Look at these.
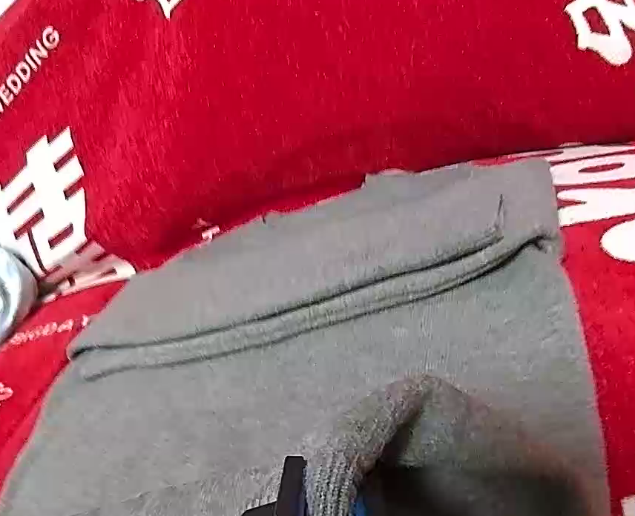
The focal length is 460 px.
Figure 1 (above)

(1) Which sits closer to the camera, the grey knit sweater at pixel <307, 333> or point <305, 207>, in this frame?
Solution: grey knit sweater at pixel <307, 333>
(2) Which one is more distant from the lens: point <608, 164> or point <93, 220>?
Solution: point <93, 220>
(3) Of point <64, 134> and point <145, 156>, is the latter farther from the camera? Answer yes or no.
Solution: no
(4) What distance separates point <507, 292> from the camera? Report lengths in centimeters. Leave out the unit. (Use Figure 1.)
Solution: 22
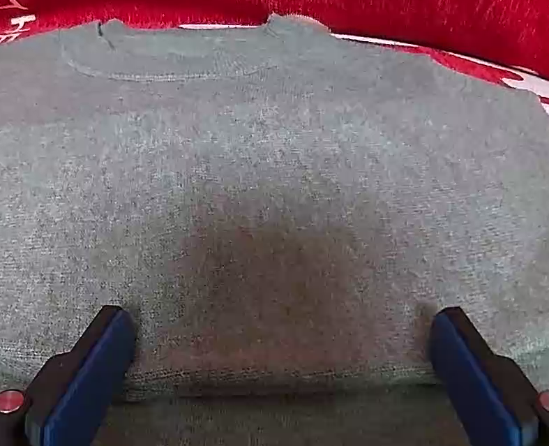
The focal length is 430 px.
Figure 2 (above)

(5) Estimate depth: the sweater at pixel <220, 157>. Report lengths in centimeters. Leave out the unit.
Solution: 18
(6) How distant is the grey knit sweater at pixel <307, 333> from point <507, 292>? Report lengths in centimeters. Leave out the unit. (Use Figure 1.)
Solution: 12
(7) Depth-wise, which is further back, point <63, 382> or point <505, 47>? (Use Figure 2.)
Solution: point <505, 47>
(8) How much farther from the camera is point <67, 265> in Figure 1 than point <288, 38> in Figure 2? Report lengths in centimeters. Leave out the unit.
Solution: 45
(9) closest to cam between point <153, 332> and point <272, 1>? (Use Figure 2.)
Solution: point <153, 332>
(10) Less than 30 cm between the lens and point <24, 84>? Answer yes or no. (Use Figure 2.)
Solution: yes
